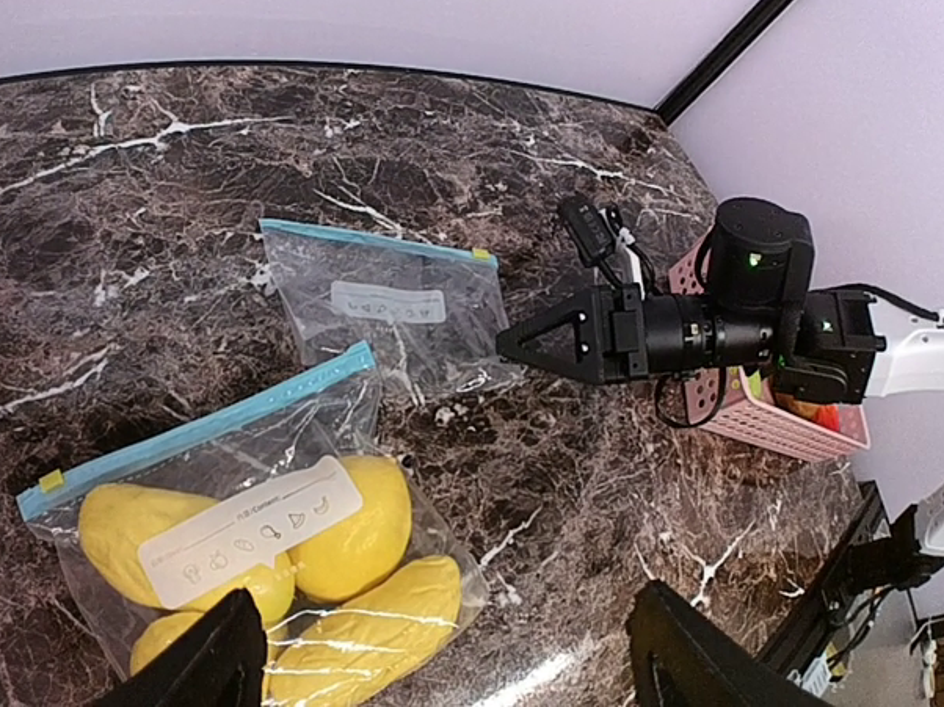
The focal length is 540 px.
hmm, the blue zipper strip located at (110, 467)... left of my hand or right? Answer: left
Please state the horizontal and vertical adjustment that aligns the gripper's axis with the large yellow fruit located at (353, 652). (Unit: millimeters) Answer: 43 to the left; 147 down
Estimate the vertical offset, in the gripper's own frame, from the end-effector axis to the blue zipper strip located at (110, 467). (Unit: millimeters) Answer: 79 down
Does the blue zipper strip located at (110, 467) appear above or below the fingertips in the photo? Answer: above
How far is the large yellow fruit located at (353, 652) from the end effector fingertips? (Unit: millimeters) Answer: 174
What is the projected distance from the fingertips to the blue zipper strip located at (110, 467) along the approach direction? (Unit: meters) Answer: 0.132
